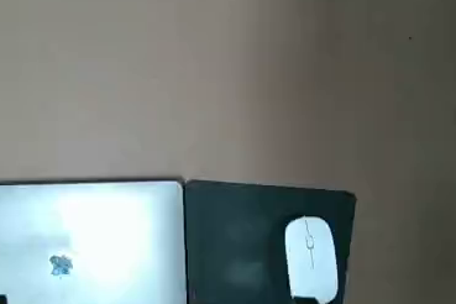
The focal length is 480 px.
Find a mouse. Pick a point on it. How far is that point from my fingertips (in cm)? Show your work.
Where the fingertips would meet: pixel (153, 303), depth ~ 15.6 cm
Mouse: pixel (313, 271), depth ~ 57.0 cm
Ahead = object depth - fingertip depth = 57.0 - 15.6 = 41.4 cm
Right of the fingertips ~ 16.8 cm
Down from the fingertips ~ 9.6 cm
Distance = sqrt(ahead**2 + right**2 + down**2) = sqrt(41.4**2 + 16.8**2 + 9.6**2) = 45.7 cm
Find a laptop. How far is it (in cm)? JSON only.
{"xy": [84, 257], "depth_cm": 59.4}
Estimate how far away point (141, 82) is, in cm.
57.2
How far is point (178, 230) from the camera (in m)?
0.584
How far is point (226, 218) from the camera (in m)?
0.589
